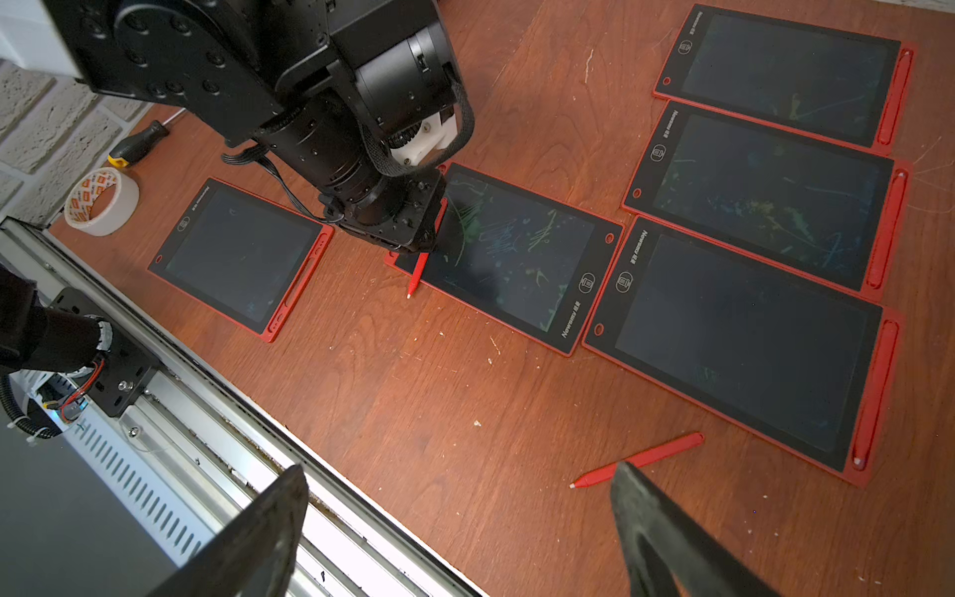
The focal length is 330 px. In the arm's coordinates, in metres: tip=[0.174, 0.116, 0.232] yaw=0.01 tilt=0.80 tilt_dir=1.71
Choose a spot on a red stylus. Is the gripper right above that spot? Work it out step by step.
Red stylus: at (654, 454)
Spot straight below the gripper: (498, 440)
Gap right in the picture ≈ 0.130 m
Gap up in the picture ≈ -0.007 m
Picture right, in the arm's axes = (cos(yaw), sin(yaw)) = (cos(0.01), sin(0.01)) = (1.000, 0.010)
Picture up, in the arm's axes = (-sin(yaw), cos(yaw)) = (-0.010, 1.000)
Move = gap right × picture right + gap up × picture up = 0.130 × (1.000, 0.010) + (-0.007) × (-0.010, 1.000) = (0.130, -0.006) m
New position = tip + move = (0.174, 0.116) + (0.130, -0.006) = (0.304, 0.110) m
Distance to move = √(0.130² + (-0.006)²) = 0.130 m
Lined up (within 0.02 m)? 0.130 ≥ 0.02, so no
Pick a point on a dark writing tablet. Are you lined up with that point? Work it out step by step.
Dark writing tablet: at (522, 255)
Spot straight below the gripper: (498, 440)
Gap right in the picture ≈ 0.028 m
Gap up in the picture ≈ 0.168 m
Picture right, in the arm's axes = (cos(yaw), sin(yaw)) = (cos(0.01), sin(0.01)) = (1.000, 0.010)
Picture up, in the arm's axes = (-sin(yaw), cos(yaw)) = (-0.010, 1.000)
Move = gap right × picture right + gap up × picture up = 0.028 × (1.000, 0.010) + 0.168 × (-0.010, 1.000) = (0.026, 0.168) m
New position = tip + move = (0.174, 0.116) + (0.026, 0.168) = (0.200, 0.284) m
Distance to move = √(0.026² + 0.168²) = 0.170 m
Lined up (within 0.02 m)? 0.170 ≥ 0.02, so no
